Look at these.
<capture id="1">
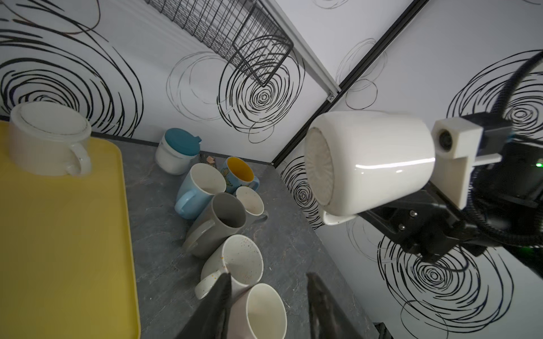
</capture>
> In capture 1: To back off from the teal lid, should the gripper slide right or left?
right
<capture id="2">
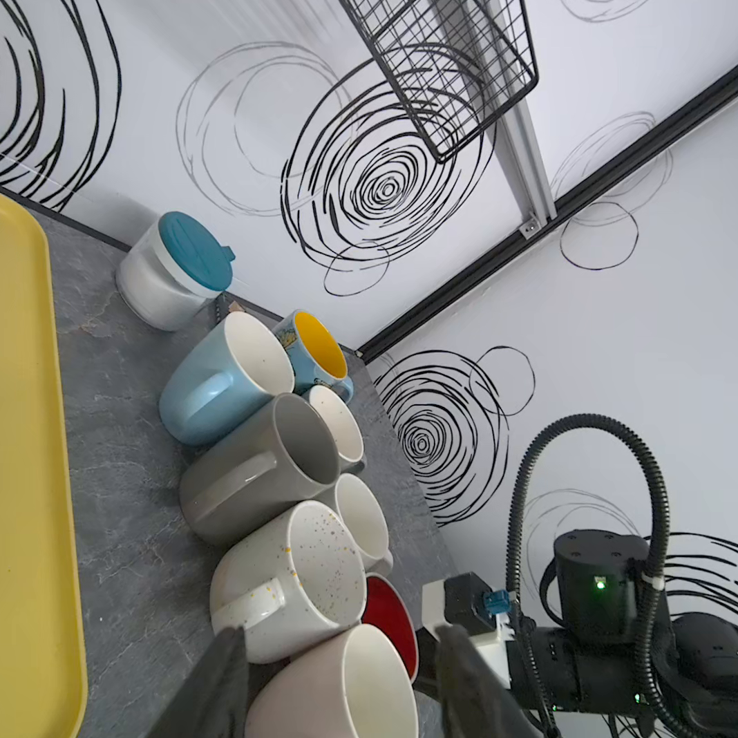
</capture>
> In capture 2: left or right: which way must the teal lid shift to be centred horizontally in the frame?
right
